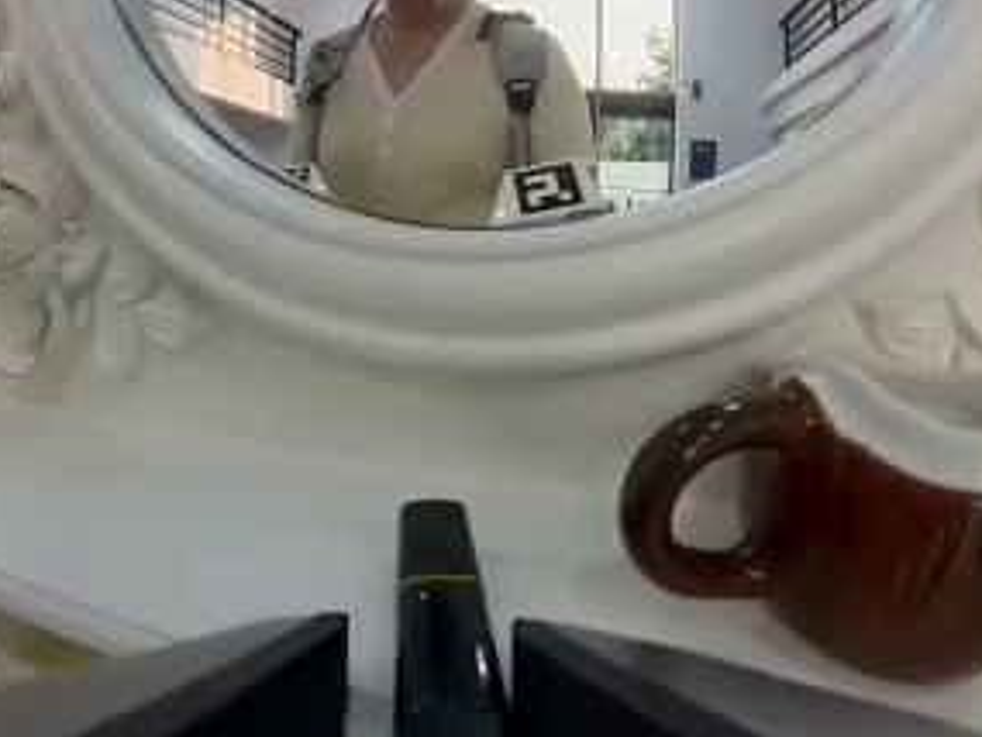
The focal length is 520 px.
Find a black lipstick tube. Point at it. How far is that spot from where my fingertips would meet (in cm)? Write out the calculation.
Where the fingertips would meet: at (400, 615), depth ≈ 10.7 cm
Black lipstick tube: at (449, 638), depth ≈ 10.1 cm
Ahead = object depth − fingertip depth = 10.1 − 10.7 = -0.6 cm
Right of the fingertips ≈ 1.1 cm
Down from the fingertips ≈ 0.3 cm
Distance = √(ahead² + right² + down²) = √((-0.6)² + 1.1² + 0.3²) = 1.3 cm
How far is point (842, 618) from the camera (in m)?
0.092
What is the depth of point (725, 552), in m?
0.113
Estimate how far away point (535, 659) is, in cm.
8.6
